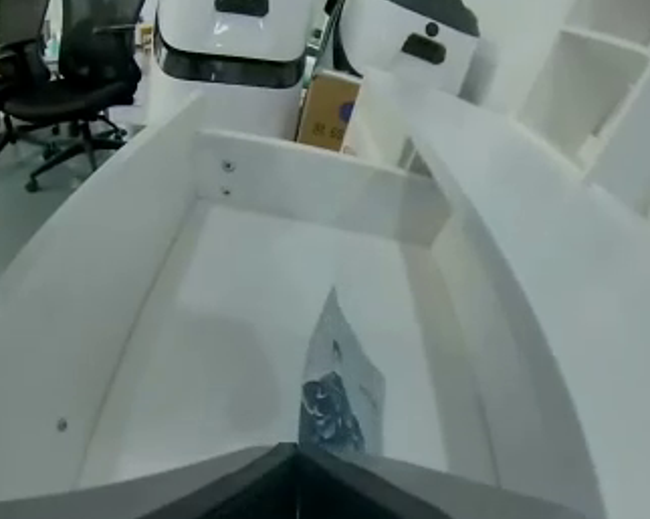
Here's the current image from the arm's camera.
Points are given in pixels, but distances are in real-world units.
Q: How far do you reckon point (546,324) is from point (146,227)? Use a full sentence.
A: A string stretched from point (546,324) to point (146,227) would measure 25.0 cm.
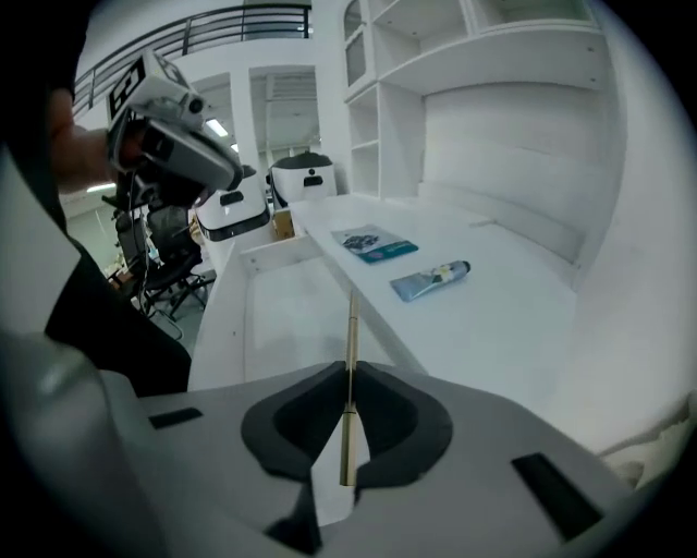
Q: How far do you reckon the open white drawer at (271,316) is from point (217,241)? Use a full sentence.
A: A string stretched from the open white drawer at (271,316) to point (217,241) would measure 110.7 cm.
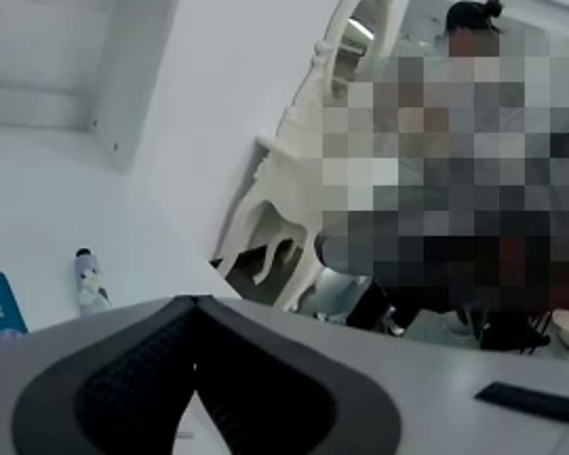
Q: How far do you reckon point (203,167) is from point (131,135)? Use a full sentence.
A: A string stretched from point (203,167) to point (131,135) would measure 54.6 cm.
